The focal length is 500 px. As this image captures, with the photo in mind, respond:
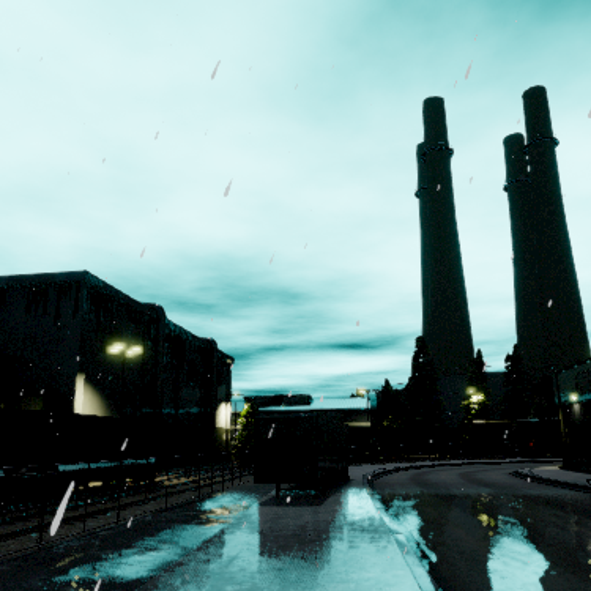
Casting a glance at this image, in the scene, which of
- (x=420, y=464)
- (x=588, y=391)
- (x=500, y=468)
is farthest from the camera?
(x=420, y=464)

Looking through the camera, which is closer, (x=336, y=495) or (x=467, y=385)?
(x=336, y=495)

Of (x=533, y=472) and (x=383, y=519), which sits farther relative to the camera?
(x=533, y=472)

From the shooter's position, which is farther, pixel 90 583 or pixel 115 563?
pixel 115 563

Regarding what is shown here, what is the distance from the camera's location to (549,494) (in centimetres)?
2447

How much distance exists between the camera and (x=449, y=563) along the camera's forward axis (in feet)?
35.8

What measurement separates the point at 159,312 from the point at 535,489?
36.8 m

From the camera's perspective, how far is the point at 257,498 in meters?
26.6

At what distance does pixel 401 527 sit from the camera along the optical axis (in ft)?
50.6

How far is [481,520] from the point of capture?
16.7m

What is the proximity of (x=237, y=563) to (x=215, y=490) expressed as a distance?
18.6 m

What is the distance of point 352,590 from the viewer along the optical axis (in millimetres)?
8204

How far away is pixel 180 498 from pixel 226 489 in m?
6.46

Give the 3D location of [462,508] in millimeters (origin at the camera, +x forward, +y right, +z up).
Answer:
(19970, 6963, -9095)

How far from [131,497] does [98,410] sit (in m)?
18.1

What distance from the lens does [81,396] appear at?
37.6 meters

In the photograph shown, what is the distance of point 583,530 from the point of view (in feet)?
47.7

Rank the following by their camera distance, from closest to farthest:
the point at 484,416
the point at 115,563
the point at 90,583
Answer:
the point at 90,583
the point at 115,563
the point at 484,416

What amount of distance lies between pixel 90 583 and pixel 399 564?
6.57m

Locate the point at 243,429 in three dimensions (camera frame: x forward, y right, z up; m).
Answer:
(72.38, -7.55, -20.58)

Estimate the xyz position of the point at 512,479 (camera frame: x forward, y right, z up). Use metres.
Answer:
(33.50, 15.16, -13.24)

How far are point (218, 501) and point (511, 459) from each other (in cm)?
4897

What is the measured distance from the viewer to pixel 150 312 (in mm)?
49613
